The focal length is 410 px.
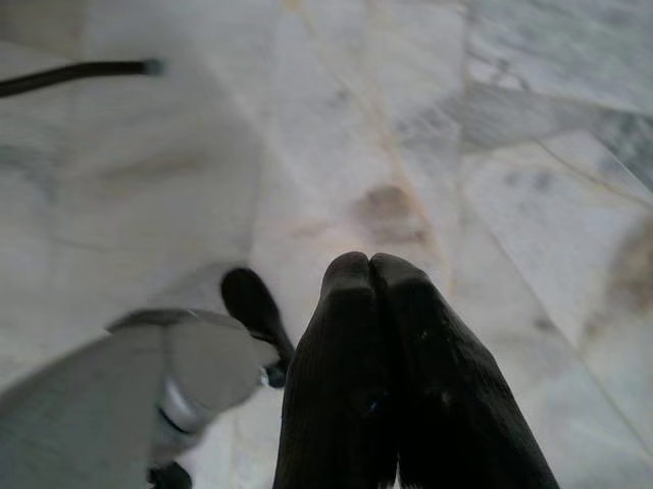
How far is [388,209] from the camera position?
67.7 cm

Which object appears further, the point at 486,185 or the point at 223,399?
the point at 486,185

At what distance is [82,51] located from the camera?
81.5cm

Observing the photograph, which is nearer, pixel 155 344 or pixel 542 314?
pixel 155 344

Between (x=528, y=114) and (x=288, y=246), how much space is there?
46.1 cm

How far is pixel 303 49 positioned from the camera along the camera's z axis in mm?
697

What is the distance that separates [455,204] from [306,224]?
0.25 meters

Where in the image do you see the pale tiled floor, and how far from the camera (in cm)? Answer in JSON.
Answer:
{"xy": [336, 123], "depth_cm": 68.7}

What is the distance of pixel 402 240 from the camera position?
674 millimetres

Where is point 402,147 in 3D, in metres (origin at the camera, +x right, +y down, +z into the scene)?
(0.124, -0.155, 0.685)

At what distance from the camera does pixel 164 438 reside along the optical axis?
0.26m

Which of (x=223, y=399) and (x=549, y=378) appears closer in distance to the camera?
(x=223, y=399)

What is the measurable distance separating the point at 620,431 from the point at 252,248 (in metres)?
0.67

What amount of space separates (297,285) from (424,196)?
25.7 centimetres

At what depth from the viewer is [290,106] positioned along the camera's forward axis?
27.15 inches

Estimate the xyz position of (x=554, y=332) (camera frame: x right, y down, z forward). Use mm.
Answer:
(371, 152, 669)

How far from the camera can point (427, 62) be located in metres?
0.70

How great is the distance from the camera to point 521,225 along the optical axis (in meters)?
0.68
